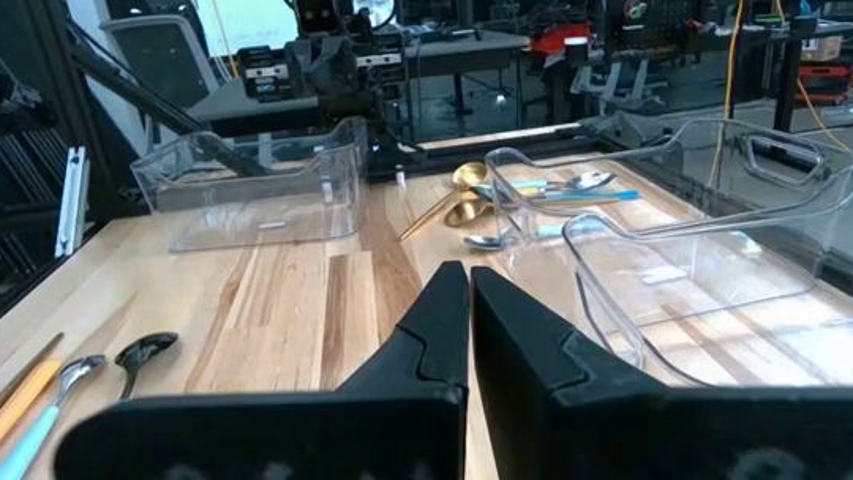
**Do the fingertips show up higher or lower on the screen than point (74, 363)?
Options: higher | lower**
higher

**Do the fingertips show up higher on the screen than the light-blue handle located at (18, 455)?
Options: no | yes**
yes

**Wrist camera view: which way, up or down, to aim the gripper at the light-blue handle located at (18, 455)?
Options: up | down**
down

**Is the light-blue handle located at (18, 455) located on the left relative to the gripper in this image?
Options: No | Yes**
Yes

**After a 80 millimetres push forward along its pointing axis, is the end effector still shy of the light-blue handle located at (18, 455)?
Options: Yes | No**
Yes

